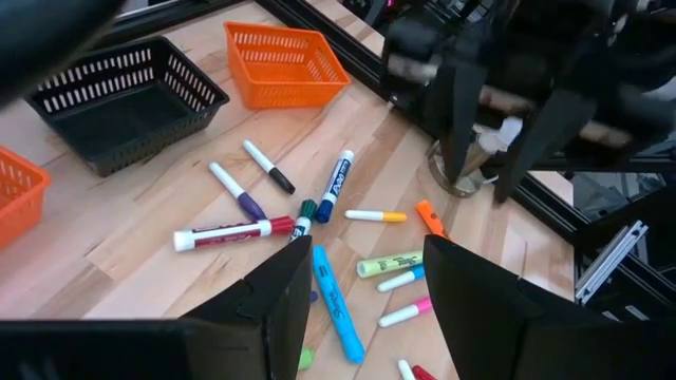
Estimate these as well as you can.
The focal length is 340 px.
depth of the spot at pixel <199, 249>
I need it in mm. 332 mm
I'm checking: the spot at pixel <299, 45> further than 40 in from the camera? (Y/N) N
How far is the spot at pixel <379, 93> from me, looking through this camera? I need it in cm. 59.9 cm
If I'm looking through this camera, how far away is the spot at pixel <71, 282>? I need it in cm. 27.5 cm
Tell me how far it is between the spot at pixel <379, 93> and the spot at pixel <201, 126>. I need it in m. 0.323 m
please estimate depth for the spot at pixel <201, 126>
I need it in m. 0.393 m
